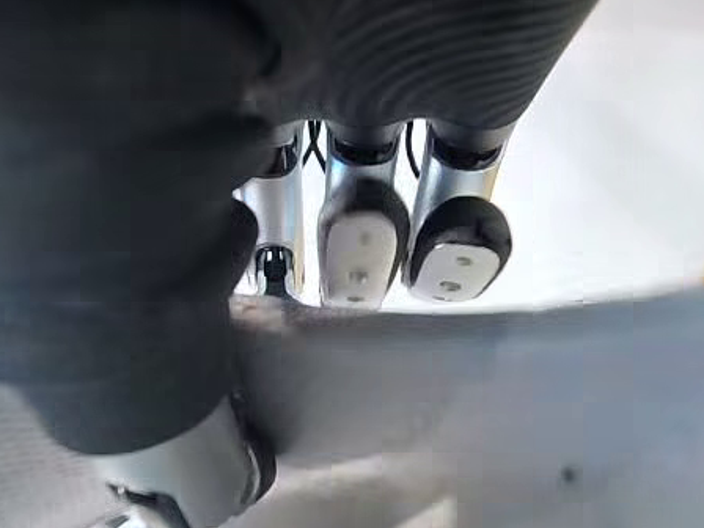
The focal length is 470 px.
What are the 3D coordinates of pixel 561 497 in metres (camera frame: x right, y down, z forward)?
(0.051, 0.057, 0.115)

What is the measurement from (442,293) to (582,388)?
0.04 m

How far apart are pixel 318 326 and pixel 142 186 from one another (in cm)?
6.1

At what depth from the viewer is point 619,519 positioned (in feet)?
0.37

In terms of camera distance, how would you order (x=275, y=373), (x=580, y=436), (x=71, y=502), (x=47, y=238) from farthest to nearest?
(x=580, y=436) → (x=275, y=373) → (x=71, y=502) → (x=47, y=238)

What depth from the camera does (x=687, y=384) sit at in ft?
0.40

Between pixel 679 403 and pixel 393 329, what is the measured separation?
2.96 inches

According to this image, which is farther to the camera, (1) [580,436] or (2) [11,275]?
(1) [580,436]

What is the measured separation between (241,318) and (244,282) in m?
0.03

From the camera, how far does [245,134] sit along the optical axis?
54 millimetres

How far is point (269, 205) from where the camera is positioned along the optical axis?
116 millimetres

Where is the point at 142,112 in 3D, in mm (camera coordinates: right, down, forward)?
(-19, -14, 43)

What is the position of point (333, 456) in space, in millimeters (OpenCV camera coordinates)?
(-4, 44, 106)

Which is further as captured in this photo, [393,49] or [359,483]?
[359,483]

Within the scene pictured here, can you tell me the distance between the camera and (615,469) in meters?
0.12

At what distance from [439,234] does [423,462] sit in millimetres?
56

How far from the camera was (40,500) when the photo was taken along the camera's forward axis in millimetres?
59

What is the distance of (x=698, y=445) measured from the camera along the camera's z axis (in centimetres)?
12.0

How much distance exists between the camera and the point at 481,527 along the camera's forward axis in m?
0.12

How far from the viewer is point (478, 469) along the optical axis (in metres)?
0.12

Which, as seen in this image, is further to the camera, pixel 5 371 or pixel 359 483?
pixel 359 483

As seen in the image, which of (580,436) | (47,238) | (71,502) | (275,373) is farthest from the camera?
(580,436)

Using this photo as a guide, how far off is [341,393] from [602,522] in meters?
0.07
